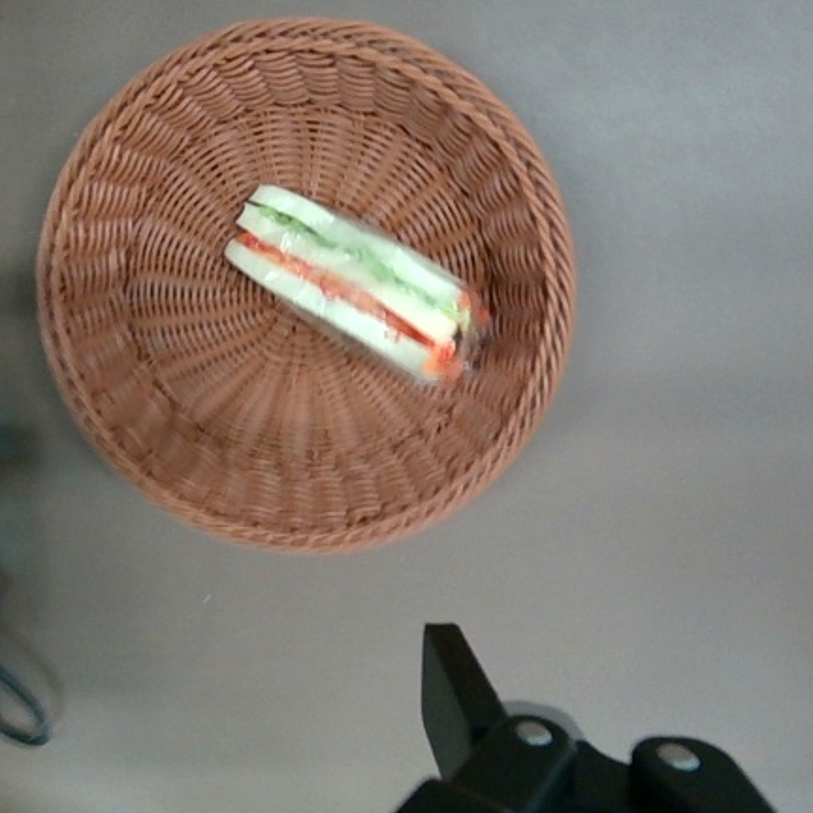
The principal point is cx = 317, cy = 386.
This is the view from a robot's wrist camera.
- Where is the sandwich located with respect to the camera? Answer as x, y, z in metres, with axes x right, y down, z forward.
= (0.021, -0.049, 0.351)
